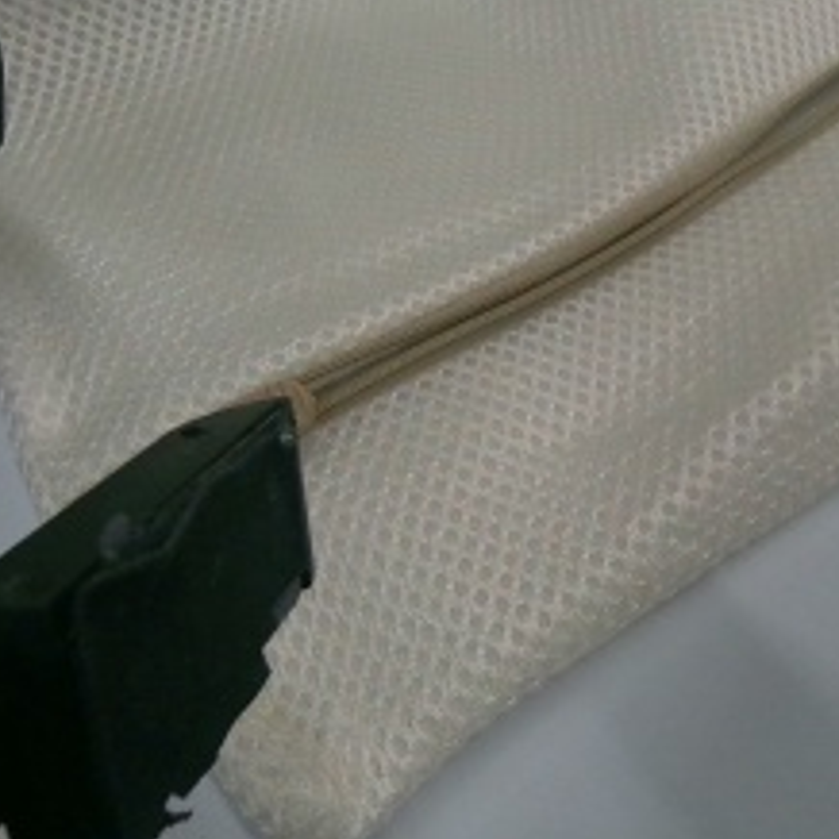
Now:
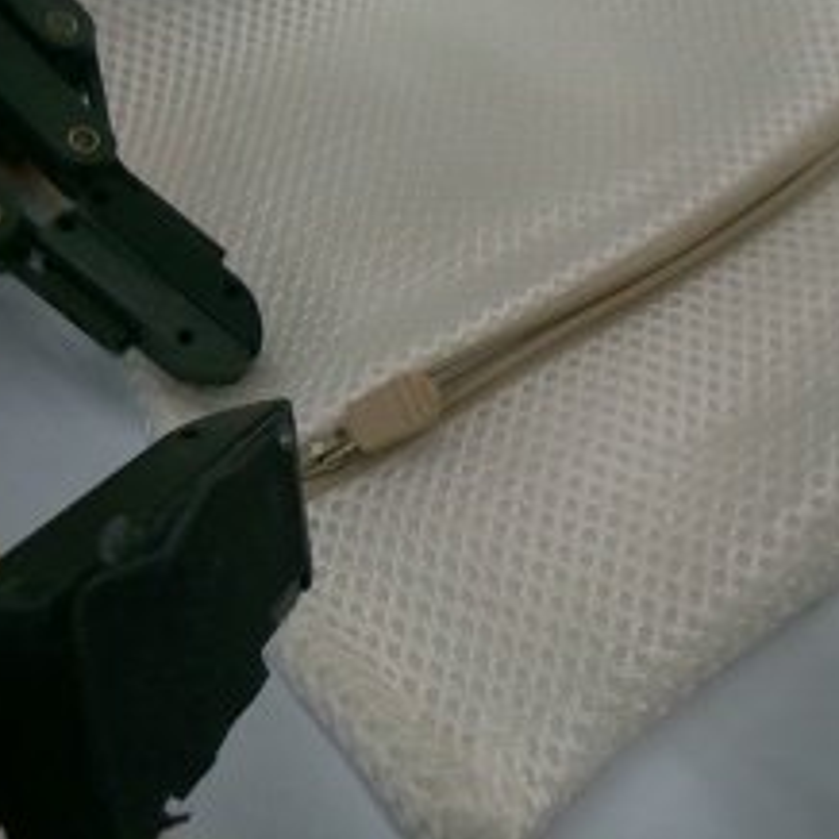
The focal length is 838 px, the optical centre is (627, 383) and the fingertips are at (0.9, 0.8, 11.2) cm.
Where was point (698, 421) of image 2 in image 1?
[564, 430]
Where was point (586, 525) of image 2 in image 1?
[449, 526]
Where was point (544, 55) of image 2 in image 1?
[441, 80]
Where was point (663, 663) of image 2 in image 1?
[513, 658]
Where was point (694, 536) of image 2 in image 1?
[552, 538]
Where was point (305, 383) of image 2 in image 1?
[174, 377]
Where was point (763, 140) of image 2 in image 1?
[643, 170]
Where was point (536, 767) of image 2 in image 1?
[383, 758]
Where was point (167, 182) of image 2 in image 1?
[50, 178]
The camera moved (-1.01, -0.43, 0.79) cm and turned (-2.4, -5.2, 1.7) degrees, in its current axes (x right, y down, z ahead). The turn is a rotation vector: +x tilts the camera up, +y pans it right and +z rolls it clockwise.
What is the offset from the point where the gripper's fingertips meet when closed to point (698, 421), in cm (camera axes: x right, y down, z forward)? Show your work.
In image 1: (564, 430)
Lens distortion: small
With the camera's turn undone = (564, 430) rotated by (2.4, 5.2, -1.7) degrees = (641, 395)
Disparity in x = 641 - 698 = -57 px
Pixels from centre = 641 - 627 = 14 px
Depth = (focal length * move right - pixels from centre * move ahead) / disparity = (838 * (-1.01) - 14 * 0.79) / (-57) = (-846.38 - 11.06) / (-57) = -857.44 / (-57) = 15.0 cm
Right of the camera = (x - centre x) * depth / focal length = (698 - 627) * 15.0 / 838 = 1.3 cm
Down from the camera = (y - centre y) * depth / focal length = (421 - 383) * 15.0 / 838 = 0.7 cm
Offset = (right, down, depth) - fingertips = (1.3, 0.7, 15.0) - (0.9, 0.8, 11.2) = (0.4, -0.1, 3.8) cm
Would closing now pinch that exact spot? no
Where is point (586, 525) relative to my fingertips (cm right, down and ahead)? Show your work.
In image 1: (449, 526)
Lens distortion: small
With the camera's turn undone = (449, 526) rotated by (2.4, 5.2, -1.7) degrees = (532, 492)
Disparity in x = 532 - 586 = -54 px
Pixels from centre = 532 - 627 = -95 px
Depth = (focal length * move right - pixels from centre * move ahead) / disparity = (838 * (-1.01) - (-95) * 0.79) / (-54) = (-846.38 - (-75.05)) / (-54) = -771.33 / (-54) = 14.3 cm
Right of the camera = (x - centre x) * depth / focal length = (586 - 627) * 14.3 / 838 = -0.7 cm
Down from the camera = (y - centre y) * depth / focal length = (525 - 383) * 14.3 / 838 = 2.4 cm
Offset = (right, down, depth) - fingertips = (-0.7, 2.4, 14.3) - (0.9, 0.8, 11.2) = (-1.6, 1.6, 3.1) cm
Would closing now pinch that exact spot? no
